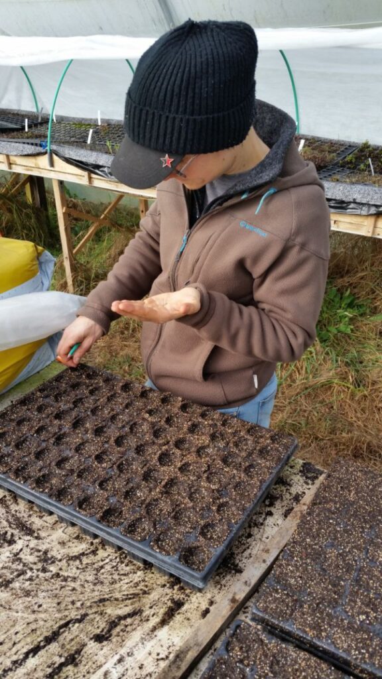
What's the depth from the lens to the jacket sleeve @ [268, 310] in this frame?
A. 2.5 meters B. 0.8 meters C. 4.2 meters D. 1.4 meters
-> D
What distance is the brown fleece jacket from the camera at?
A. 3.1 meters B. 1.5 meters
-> B
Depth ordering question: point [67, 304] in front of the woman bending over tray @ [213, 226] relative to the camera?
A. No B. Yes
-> A
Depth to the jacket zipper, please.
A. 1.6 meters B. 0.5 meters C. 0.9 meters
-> A
